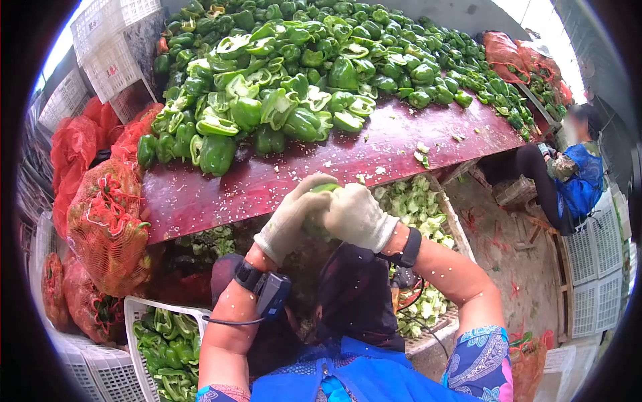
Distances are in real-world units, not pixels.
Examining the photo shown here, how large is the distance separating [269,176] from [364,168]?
24.6 cm

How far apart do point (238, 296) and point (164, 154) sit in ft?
1.587

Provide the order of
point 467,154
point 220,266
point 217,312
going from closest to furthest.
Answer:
point 217,312
point 220,266
point 467,154

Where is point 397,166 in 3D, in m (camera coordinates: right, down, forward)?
(0.183, -0.084, 0.551)

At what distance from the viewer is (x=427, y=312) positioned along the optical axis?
0.498 metres

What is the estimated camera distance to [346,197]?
0.952 feet

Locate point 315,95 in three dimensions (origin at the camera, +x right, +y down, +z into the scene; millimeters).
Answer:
(-48, -294, 548)

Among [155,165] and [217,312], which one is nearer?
[217,312]

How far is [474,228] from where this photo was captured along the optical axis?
860 millimetres

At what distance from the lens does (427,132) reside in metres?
0.633

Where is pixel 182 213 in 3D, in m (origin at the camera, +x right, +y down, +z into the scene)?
(-0.387, 0.045, 0.431)

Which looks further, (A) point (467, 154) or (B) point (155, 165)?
(A) point (467, 154)

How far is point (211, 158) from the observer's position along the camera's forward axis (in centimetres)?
42.5

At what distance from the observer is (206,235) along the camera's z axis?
749 mm

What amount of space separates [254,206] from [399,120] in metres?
0.532

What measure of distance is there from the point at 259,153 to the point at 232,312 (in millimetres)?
391

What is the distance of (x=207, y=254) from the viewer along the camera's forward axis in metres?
0.716

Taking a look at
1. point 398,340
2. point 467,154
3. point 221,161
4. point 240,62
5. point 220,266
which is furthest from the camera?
point 467,154

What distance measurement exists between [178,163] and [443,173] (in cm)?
108.9

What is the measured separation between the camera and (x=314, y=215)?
0.980ft

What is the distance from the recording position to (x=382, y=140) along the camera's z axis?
0.590 metres

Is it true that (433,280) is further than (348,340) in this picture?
No

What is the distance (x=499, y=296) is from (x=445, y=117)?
697 millimetres
